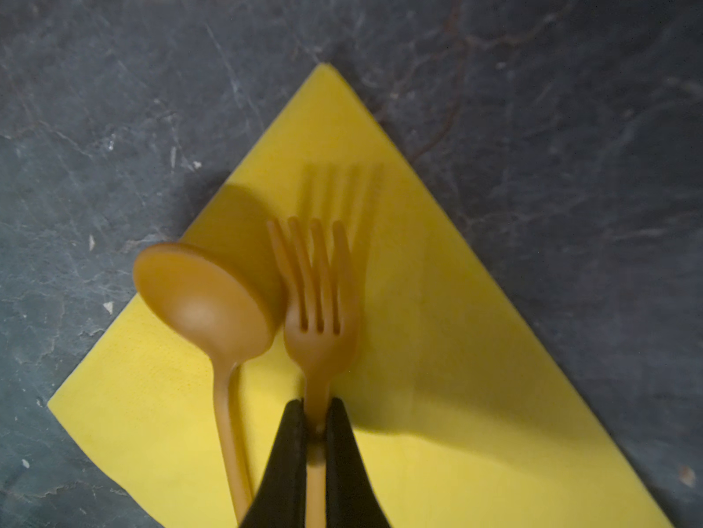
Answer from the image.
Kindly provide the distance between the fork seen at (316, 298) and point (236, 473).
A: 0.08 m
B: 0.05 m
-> A
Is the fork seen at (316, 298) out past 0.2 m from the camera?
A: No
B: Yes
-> A
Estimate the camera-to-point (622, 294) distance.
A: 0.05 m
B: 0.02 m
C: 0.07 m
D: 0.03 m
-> C
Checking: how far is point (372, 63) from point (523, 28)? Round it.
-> 0.03 m
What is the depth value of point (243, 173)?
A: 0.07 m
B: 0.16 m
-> A
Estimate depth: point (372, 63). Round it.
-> 0.06 m
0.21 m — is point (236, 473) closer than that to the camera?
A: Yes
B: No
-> A
